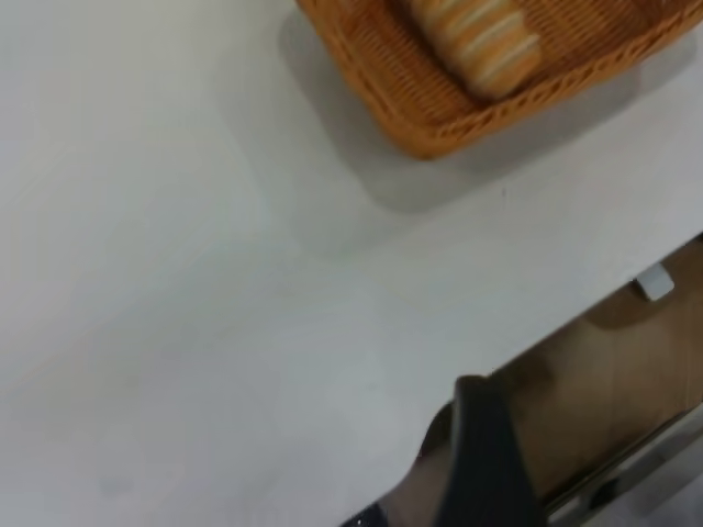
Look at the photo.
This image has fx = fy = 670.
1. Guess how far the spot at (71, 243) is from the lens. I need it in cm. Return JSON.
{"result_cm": 44.7}
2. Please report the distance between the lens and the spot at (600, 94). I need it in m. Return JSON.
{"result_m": 0.514}
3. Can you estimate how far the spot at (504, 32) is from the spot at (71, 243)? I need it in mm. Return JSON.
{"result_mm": 315}
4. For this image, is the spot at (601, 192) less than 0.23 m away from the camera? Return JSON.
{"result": false}
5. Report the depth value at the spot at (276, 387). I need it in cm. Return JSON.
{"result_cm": 41.4}
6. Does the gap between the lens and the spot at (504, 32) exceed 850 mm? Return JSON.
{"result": false}
